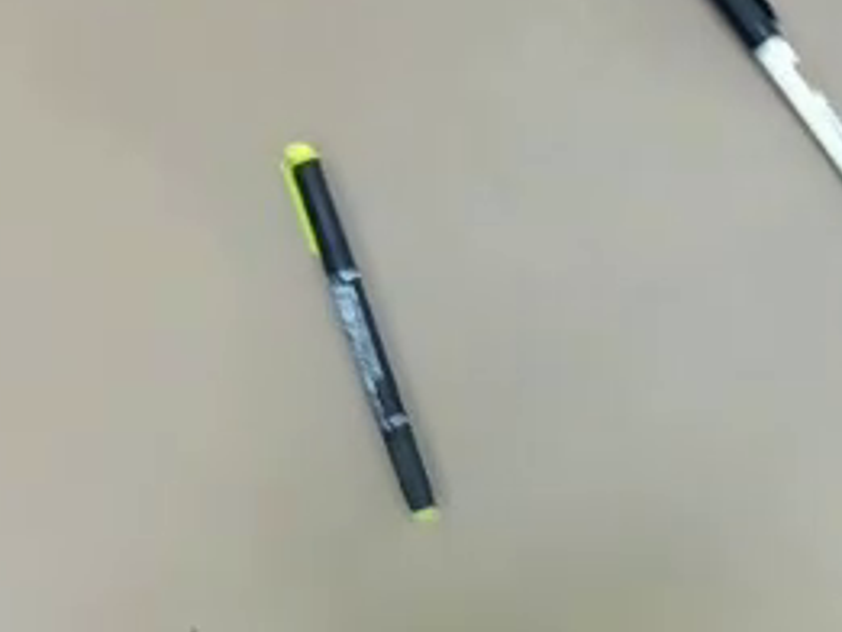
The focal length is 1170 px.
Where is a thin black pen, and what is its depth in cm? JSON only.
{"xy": [362, 330], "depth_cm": 39.6}
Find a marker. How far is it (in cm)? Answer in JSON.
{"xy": [801, 88], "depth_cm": 39.4}
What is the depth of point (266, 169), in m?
0.406
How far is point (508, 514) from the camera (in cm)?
40.0
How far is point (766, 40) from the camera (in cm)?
39.5
